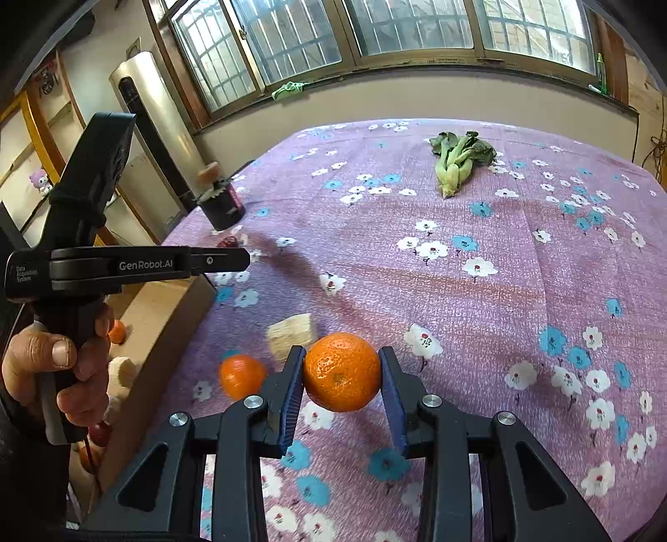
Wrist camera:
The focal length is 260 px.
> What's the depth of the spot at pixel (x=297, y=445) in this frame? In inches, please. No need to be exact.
5 inches.
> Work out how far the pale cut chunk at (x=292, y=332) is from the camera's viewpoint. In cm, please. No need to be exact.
16 centimeters.
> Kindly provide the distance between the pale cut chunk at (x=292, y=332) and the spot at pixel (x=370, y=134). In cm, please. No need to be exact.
44 centimeters.
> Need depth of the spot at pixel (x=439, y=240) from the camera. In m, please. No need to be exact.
0.21 meters.
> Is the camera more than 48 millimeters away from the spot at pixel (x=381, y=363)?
Yes.
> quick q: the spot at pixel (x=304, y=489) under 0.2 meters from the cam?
Yes.
